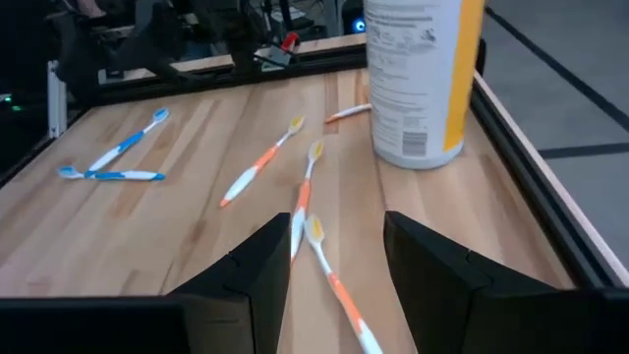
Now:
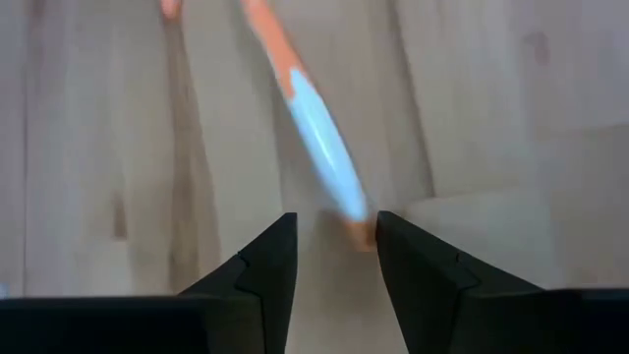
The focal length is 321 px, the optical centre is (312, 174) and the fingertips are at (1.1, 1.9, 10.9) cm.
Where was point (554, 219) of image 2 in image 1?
out of view
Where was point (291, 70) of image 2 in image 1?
[359, 320]
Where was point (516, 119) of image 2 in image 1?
out of view
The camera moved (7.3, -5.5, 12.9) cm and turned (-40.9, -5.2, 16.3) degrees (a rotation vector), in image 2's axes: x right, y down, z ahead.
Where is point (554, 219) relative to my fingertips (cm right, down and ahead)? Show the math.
In image 1: out of view, so can't triangulate
Depth by eye ~ 10.0 cm
Right of the camera = (x - centre x) * depth / focal length = (554 - 312) * 10.0 / 321 = 7.5 cm
Down from the camera = (y - centre y) * depth / focal length = (219 - 174) * 10.0 / 321 = 1.4 cm
Offset = (right, down, depth) - fingertips = (7.5, 1.4, 10.0) - (1.1, 1.9, 10.9) = (6.4, -0.5, -0.9) cm
Is that point where the fingertips would close? no
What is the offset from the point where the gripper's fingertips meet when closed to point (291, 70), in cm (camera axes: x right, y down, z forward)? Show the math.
In image 1: (359, 320)
Lens distortion: small
With the camera's turn undone = (359, 320) rotated by (40.9, 5.2, -16.3) degrees = (393, 59)
Disparity in x = 393 - 291 = 102 px
Pixels from centre = 393 - 312 = 81 px
Depth = (focal length * move right - pixels from centre * move ahead) / disparity = (321 * 7.3 - 81 * 12.9) / 102 = (2343.3 - 1044.9) / 102 = 1298.4 / 102 = 12.7 cm
Right of the camera = (x - centre x) * depth / focal length = (291 - 312) * 12.7 / 321 = -0.8 cm
Down from the camera = (y - centre y) * depth / focal length = (70 - 174) * 12.7 / 321 = -4.1 cm
Offset = (right, down, depth) - fingertips = (-0.8, -4.1, 12.7) - (1.1, 1.9, 10.9) = (-1.9, -6.0, 1.8) cm
Is that point where the fingertips would close? no
